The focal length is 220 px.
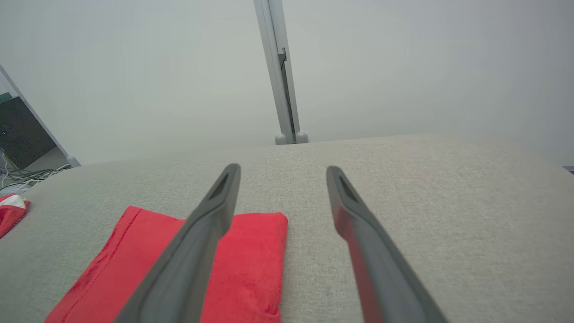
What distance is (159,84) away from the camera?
2.272 ft

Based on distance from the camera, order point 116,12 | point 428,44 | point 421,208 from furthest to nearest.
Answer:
1. point 116,12
2. point 428,44
3. point 421,208

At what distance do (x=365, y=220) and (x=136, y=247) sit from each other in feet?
0.84

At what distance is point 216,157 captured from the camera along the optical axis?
1.460 ft

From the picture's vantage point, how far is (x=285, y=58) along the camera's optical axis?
23.85 inches

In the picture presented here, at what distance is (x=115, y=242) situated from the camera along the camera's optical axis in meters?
0.24

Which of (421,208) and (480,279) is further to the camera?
(421,208)

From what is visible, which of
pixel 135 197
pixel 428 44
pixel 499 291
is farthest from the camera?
pixel 428 44

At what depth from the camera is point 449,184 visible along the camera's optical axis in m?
0.28

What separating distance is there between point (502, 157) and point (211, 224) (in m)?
0.41

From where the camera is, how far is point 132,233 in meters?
0.24

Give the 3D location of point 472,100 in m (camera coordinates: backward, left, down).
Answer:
(-0.584, -0.510, -0.157)

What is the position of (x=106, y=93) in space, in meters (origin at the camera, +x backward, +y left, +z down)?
(-0.740, 0.621, -0.222)

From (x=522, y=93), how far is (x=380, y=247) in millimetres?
794

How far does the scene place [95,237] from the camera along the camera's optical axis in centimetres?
29.6

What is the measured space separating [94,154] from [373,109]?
112.3cm

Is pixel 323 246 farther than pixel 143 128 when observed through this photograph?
No

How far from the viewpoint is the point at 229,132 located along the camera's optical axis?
0.76 metres

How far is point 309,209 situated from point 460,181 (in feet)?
0.66

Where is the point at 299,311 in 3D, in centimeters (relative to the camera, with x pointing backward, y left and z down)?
(-18.5, -1.1, 13.1)

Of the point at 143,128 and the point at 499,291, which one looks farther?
the point at 143,128

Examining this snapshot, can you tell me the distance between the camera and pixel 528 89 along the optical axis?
21.33 inches

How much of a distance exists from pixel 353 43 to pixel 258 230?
534mm
